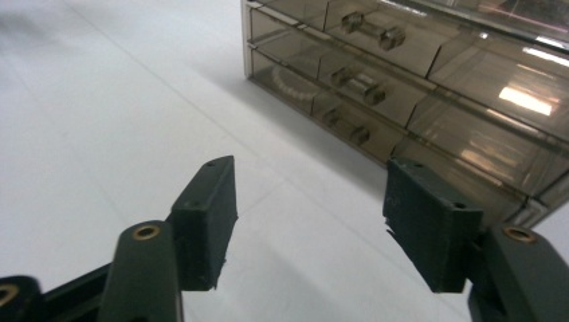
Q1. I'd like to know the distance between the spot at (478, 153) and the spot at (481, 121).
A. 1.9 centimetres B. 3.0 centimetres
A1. A

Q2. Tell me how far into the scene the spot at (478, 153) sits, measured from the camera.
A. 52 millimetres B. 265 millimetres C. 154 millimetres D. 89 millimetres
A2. C

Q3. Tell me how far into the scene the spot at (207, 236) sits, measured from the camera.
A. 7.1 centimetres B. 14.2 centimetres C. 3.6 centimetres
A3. A

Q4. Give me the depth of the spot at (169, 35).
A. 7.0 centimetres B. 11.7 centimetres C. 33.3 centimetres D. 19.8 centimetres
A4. C

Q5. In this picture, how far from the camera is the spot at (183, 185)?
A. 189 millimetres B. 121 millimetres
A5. A

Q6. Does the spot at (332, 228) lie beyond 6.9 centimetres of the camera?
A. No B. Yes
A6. B

